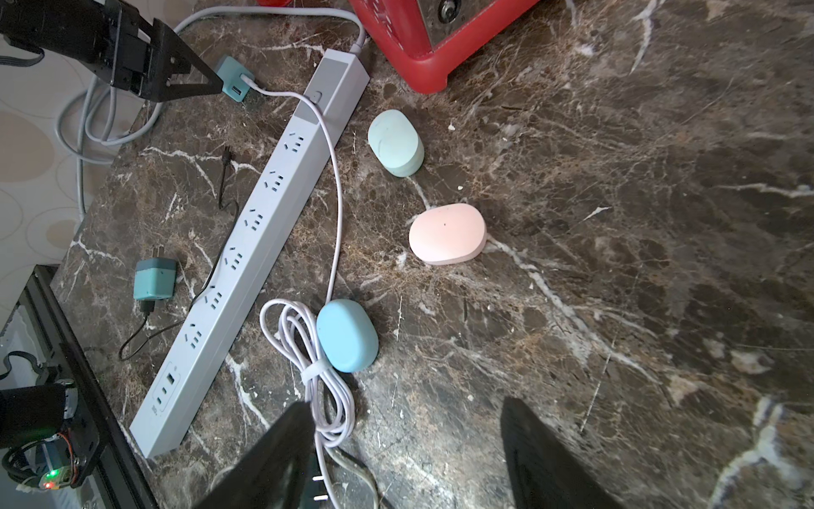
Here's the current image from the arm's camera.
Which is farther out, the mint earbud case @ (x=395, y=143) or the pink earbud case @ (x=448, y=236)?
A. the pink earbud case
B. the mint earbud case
B.
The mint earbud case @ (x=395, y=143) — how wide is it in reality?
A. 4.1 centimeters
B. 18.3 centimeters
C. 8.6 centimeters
A.
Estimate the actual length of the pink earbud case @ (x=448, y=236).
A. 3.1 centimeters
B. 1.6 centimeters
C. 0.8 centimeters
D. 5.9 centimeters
D.
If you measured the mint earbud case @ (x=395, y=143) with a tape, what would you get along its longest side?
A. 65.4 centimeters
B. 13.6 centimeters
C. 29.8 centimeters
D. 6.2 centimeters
D.
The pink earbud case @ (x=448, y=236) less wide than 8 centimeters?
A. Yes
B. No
A.
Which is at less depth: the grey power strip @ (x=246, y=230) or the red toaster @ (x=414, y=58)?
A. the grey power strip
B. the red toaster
B.
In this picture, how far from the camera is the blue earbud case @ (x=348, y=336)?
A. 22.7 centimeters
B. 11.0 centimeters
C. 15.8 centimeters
A.
